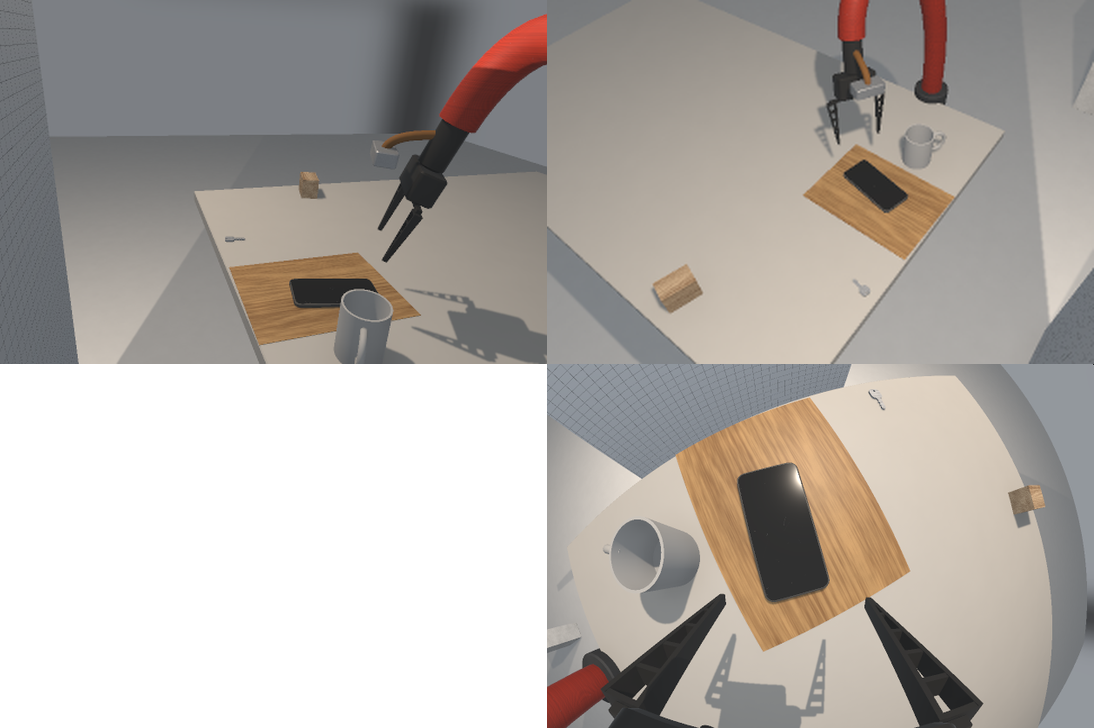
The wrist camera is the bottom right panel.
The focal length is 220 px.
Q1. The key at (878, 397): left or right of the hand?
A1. Right.

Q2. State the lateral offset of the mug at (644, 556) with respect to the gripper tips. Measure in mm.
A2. Left: 179 mm.

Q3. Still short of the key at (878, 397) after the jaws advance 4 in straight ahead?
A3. Yes.

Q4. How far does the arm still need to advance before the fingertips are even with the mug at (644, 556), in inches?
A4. Approx. 2.9 in.

